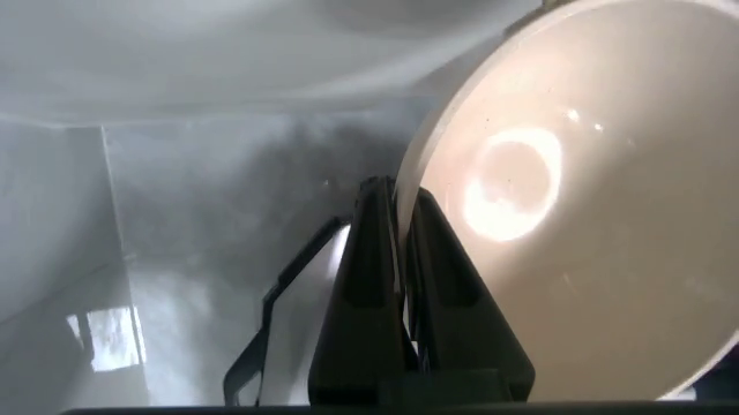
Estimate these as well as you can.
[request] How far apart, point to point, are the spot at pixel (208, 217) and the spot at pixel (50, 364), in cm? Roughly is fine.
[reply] 30 cm.
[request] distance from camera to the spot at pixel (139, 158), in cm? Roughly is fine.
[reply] 64 cm.
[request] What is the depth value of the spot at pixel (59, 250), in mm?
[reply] 518 mm.
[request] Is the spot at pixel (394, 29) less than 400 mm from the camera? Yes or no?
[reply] Yes.
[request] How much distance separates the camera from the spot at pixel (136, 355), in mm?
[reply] 692 mm.
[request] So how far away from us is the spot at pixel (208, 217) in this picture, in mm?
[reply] 676 mm.
